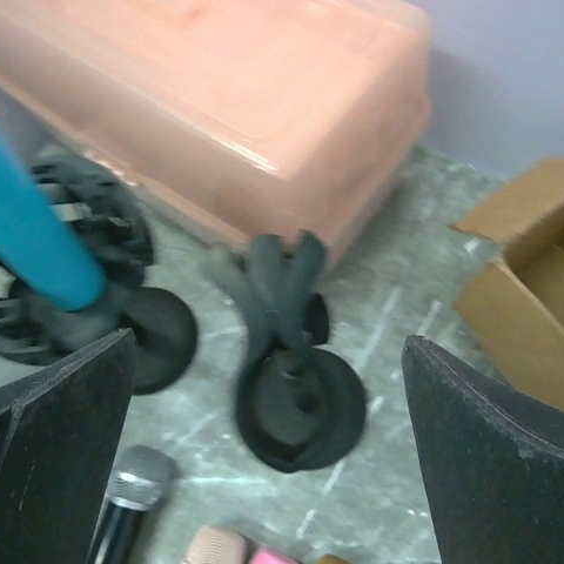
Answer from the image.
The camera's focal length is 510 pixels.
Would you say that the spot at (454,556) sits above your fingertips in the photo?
No.

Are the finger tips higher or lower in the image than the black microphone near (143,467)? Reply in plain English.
In the image, the finger tips appear higher than the black microphone near (143,467).

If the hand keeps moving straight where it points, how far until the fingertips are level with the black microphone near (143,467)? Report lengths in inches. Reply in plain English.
Moving straight along its axis, the tool tip reaches the level of the black microphone near (143,467) after 2.8 in.

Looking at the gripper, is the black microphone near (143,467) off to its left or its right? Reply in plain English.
For alignment with the black microphone near (143,467), the direction of travel is left.

